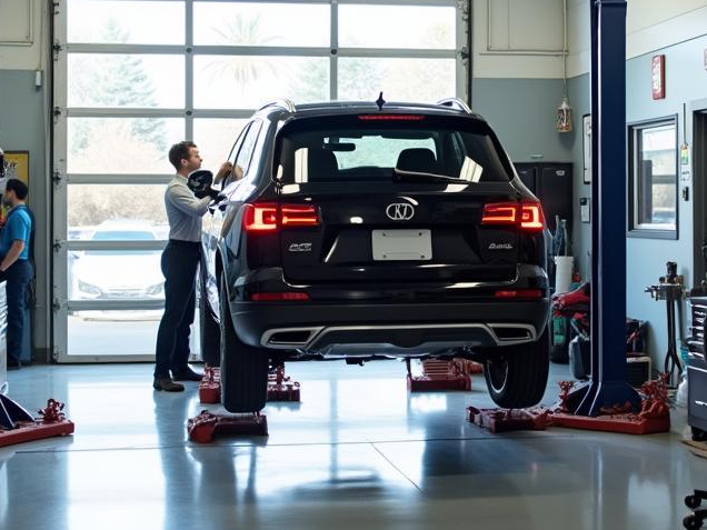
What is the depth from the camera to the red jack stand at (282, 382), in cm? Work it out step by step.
Opposite edges: (283, 362), (283, 403)
Real size across the view ≈ 28.5 cm
Apparent size = 403 − 362 = 41 px
Focal length ≈ 1170 px
Distance = focal length × real size / apparent size = 1170 × 28.5 / 41 = 813.3 cm
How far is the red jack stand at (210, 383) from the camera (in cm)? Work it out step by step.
Opposite edges: (209, 366), (209, 406)
Real size across the view ≈ 27.1 cm
Apparent size = 406 − 366 = 40 px
Distance = focal length × real size / apparent size = 1170 × 27.1 / 40 = 792.7 cm
